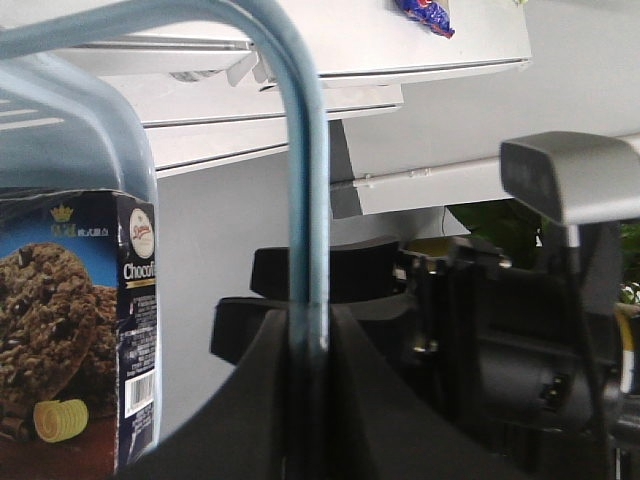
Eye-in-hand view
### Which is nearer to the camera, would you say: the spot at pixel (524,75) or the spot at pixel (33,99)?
Looks like the spot at pixel (33,99).

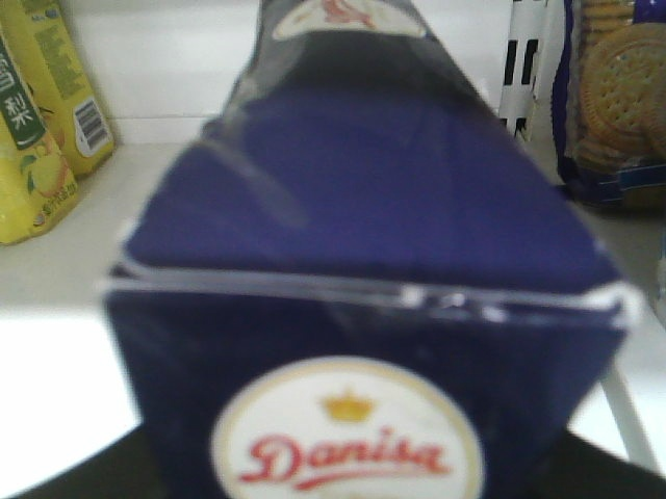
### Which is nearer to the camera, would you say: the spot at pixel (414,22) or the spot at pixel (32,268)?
Looks like the spot at pixel (414,22).

